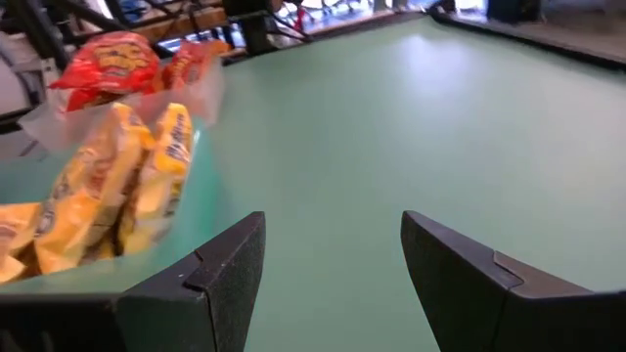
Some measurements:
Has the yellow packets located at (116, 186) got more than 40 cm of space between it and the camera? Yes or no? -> no
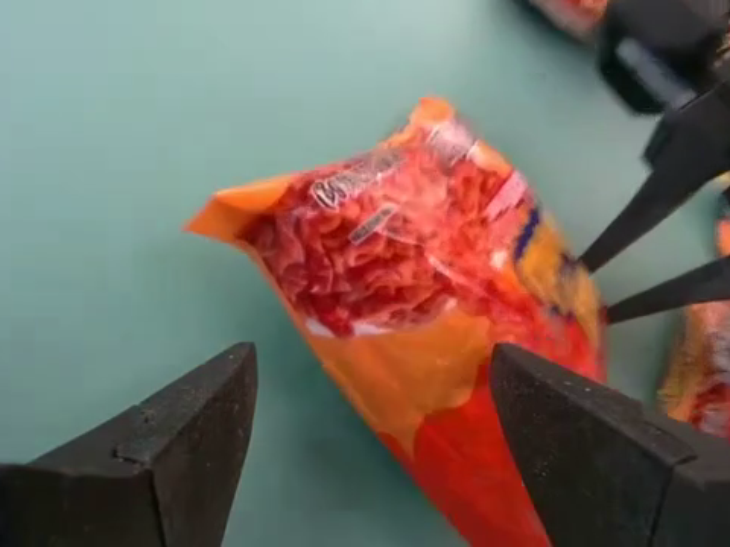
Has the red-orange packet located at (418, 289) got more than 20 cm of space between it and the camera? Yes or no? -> no
